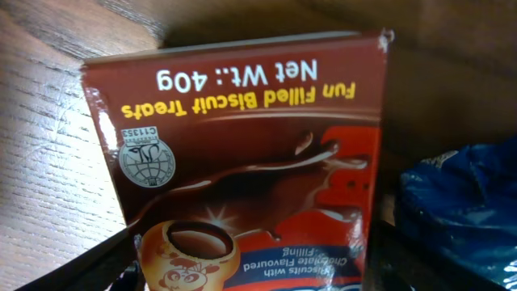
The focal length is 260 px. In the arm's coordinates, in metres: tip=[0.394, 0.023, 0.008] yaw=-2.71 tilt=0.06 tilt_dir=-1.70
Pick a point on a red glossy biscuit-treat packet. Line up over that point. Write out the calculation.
Red glossy biscuit-treat packet: at (237, 121)
Going straight down, the gripper lands at: (255, 240)
Offset right in the picture ≈ -0.004 m
Offset up in the picture ≈ 0.050 m
Picture right, in the arm's axes = (cos(yaw), sin(yaw)) = (cos(-2.71), sin(-2.71)) = (-0.908, -0.418)
Picture up, in the arm's axes = (-sin(yaw), cos(yaw)) = (0.418, -0.908)
Move = offset right * picture right + offset up * picture up = -0.004 * (-0.908, -0.418) + 0.050 * (0.418, -0.908) = (0.025, -0.044) m
Target = tip + move = (0.394, 0.023) + (0.025, -0.044) = (0.419, -0.021) m
Distance to move = sqrt(0.025^2 + (-0.044)^2) = 0.051 m
Lined up before moving (within 0.02 m)? 0.051 >= 0.02, so no
